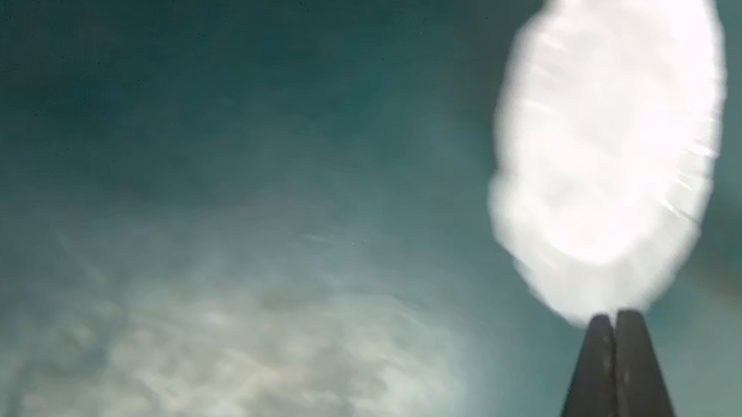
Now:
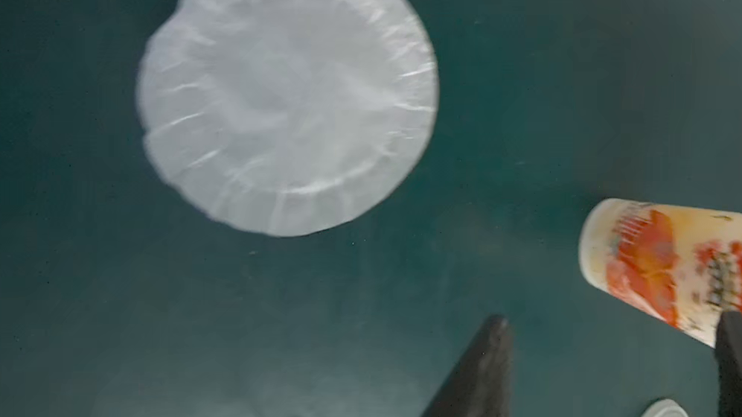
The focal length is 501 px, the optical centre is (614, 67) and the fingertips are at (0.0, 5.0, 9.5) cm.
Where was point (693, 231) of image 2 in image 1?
out of view
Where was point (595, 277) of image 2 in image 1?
out of view
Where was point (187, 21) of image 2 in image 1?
[547, 13]
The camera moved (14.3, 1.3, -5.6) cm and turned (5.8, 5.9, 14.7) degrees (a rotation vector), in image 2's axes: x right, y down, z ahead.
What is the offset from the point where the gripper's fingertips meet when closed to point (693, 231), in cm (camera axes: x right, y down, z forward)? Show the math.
Same point in image 1: out of view, so can't triangulate
Estimated depth ≈ 28.8 cm
Right of the camera ≈ 4.6 cm
Down from the camera ≈ 8.8 cm
Offset = (right, down, depth) - fingertips = (4.6, 8.8, 28.8) - (0.0, 5.0, 9.5) = (4.6, 3.8, 19.3) cm
Would the fingertips close on that exact spot? no
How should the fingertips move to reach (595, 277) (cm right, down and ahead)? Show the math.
Same point in image 1: out of view, so can't triangulate
Estimated depth ≈ 33.9 cm
Right of the camera ≈ -1.3 cm
Down from the camera ≈ 13.3 cm
Offset = (right, down, depth) - fingertips = (-1.3, 13.3, 33.9) - (0.0, 5.0, 9.5) = (-1.3, 8.3, 24.4) cm
Would the fingertips close on that exact spot? no
